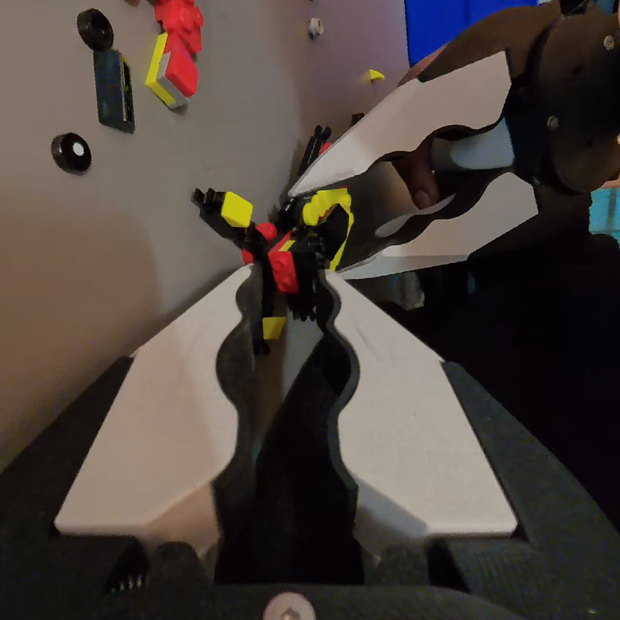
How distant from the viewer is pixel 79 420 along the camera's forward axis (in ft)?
0.258

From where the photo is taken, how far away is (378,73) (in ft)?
0.997

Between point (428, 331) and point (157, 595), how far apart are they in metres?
0.251

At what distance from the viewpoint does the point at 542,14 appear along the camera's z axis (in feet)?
0.605

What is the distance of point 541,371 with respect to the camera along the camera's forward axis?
0.217m

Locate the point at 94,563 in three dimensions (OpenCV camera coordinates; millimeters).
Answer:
(-29, 34, 58)

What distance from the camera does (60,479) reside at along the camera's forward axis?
68 millimetres

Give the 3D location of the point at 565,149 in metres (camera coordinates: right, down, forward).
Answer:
(0.110, -0.069, 0.197)

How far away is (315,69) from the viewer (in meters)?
0.219

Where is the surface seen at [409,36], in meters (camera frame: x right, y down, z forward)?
(0.087, -0.241, 0.402)

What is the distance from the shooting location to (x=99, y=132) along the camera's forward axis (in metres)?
0.103

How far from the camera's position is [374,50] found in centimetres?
31.1

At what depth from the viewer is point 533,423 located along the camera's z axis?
198 millimetres
